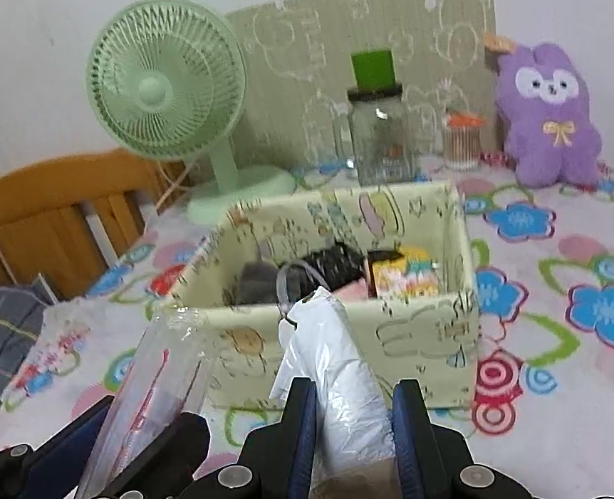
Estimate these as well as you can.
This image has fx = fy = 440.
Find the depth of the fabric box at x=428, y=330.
228 mm.
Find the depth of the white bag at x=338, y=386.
118 mm.
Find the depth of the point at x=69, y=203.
861 mm.
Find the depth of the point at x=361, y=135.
550 mm.
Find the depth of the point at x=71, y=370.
399 mm.
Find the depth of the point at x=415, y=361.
242 mm.
